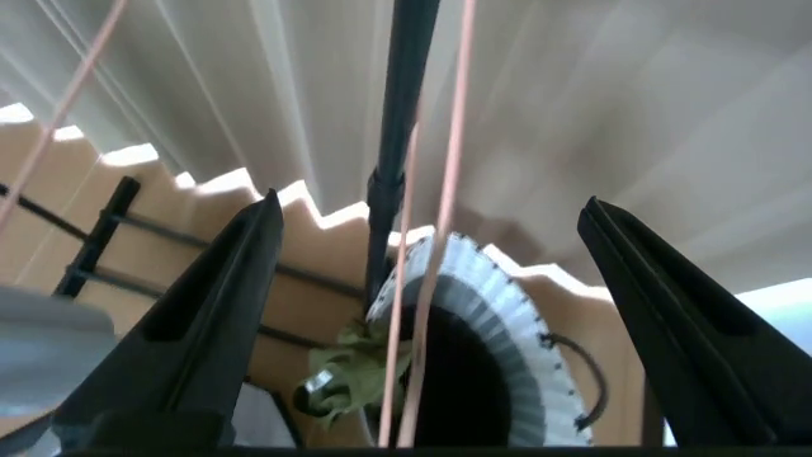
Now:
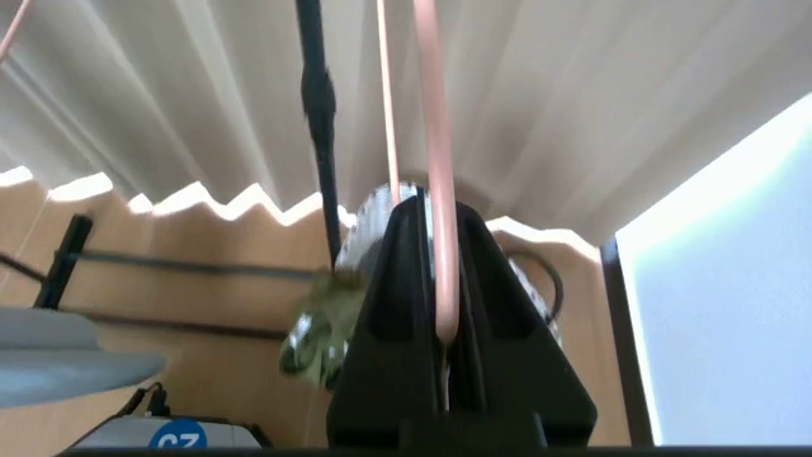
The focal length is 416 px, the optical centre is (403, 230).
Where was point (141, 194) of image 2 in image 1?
[186, 173]
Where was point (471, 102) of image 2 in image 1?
[546, 155]
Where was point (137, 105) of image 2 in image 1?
[195, 94]
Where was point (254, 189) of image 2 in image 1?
[298, 186]
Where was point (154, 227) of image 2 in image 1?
[195, 204]
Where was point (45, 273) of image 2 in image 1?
[87, 231]
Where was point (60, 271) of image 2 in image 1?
[103, 230]
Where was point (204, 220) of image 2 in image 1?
[244, 205]
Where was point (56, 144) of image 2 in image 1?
[112, 113]
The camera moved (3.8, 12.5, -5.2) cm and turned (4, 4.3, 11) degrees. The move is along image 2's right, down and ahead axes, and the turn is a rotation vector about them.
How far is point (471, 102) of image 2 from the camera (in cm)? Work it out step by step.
In image 1: (546, 155)
Lens distortion: small
With the camera's turn undone = (546, 155) rotated by (-4, -4.3, -11) degrees = (497, 164)
Disparity in y = 164 − 102 = 62 px
Pixels from centre = 164 − 230 = -66 px
Depth = (focal length × move down − pixels from centre × move ahead) ÷ disparity = (416 × 12.5 − (-66) × (-5.2)) ÷ 62 = (5200 − 343.2) ÷ 62 = 4856.8 ÷ 62 = 78.3 cm
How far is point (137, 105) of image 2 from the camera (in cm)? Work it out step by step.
In image 1: (195, 94)
Lens distortion: small
With the camera's turn undone = (195, 94) rotated by (-4, -4.3, -11) degrees = (138, 166)
Disparity in y = 166 − 105 = 61 px
Pixels from centre = 166 − 230 = -64 px
Depth = (focal length × move down − pixels from centre × move ahead) ÷ disparity = (416 × 12.5 − (-64) × (-5.2)) ÷ 61 = (5200 − 332.8) ÷ 61 = 4867.2 ÷ 61 = 79.8 cm
